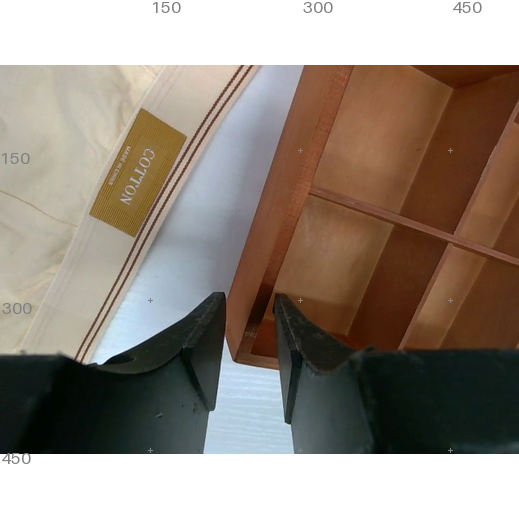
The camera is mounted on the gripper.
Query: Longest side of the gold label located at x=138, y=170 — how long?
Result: 2.2 inches
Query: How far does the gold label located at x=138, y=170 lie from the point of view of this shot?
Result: 5.8 inches
